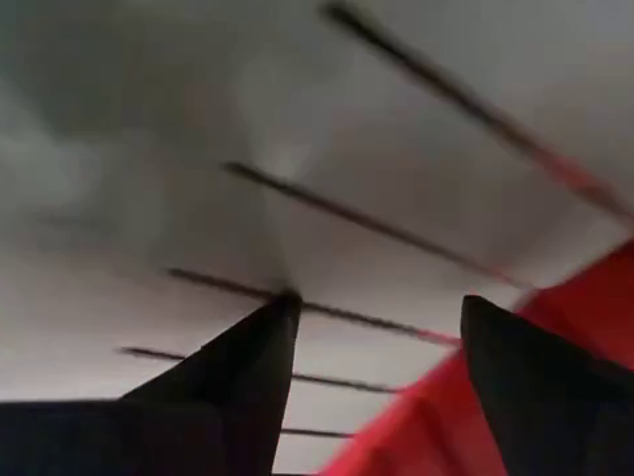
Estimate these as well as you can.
Q: Which is the far one, point (x=164, y=442) or point (x=556, y=434)? Answer in JSON.
A: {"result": "point (x=556, y=434)"}
Q: What's the range from the camera to point (x=505, y=374) in m? Answer in JSON.
A: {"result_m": 0.081}
Q: Camera distance of point (x=562, y=384) in m? Answer in JSON.
A: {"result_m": 0.064}
Q: How far off is point (x=564, y=380) from whoever took this picture in m? Answer in JSON.
A: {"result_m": 0.064}
Q: Where along the depth axis is point (x=258, y=362), counting from the camera in m? Answer in JSON.
A: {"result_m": 0.075}
Q: For this image, determine the depth of point (x=517, y=320). Give it in m. Answer in JSON.
A: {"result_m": 0.087}
